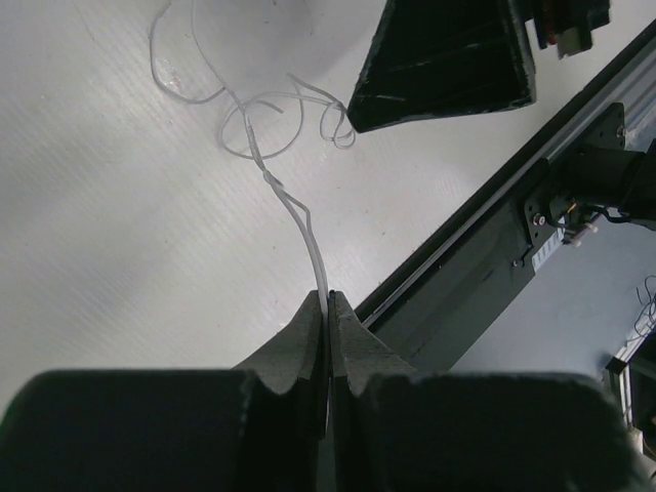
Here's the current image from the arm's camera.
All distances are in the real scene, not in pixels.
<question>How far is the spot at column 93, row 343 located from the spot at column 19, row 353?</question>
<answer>3.6 cm</answer>
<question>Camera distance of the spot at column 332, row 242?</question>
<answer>31.9 cm</answer>
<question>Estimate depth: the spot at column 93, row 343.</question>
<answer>24.4 cm</answer>
